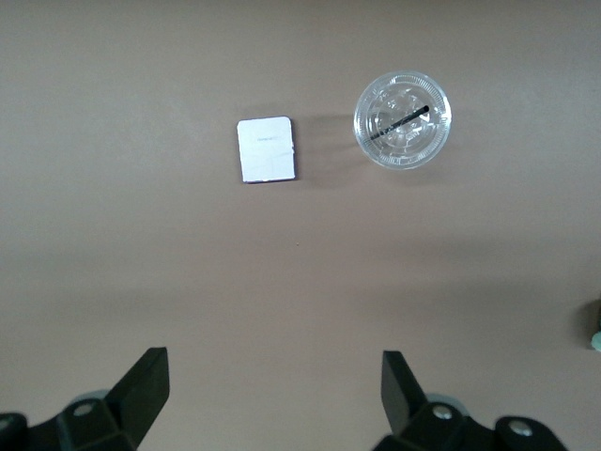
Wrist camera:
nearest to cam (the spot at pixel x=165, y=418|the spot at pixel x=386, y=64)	The spot at pixel x=386, y=64.
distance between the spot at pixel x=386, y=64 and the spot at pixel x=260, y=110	0.184 m.
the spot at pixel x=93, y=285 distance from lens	0.567 m.
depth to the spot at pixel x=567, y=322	0.542 m.
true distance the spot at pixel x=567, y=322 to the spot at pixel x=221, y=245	0.535 m.
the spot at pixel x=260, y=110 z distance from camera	0.512 m.
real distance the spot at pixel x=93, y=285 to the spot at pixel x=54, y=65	0.328 m.
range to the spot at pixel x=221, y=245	0.548 m.
